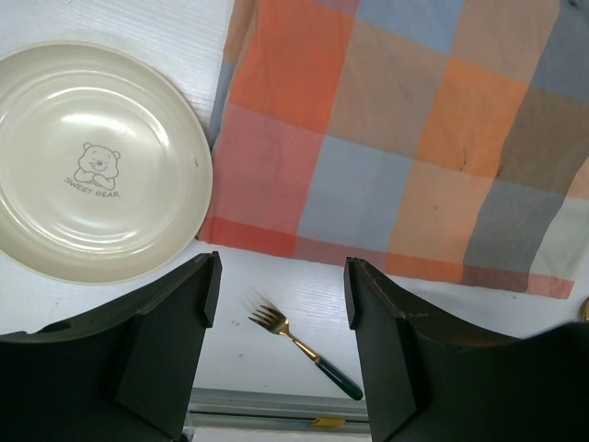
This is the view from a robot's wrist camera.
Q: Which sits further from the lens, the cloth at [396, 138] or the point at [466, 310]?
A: the point at [466, 310]
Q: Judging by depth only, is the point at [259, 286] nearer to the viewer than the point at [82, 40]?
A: no
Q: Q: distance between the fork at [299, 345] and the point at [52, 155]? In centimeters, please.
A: 30.7 cm
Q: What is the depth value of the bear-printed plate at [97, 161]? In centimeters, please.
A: 31.5 cm
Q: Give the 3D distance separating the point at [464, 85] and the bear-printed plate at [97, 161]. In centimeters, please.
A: 35.9 cm
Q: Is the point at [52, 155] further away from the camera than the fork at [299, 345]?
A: no
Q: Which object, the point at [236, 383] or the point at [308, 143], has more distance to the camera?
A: the point at [236, 383]
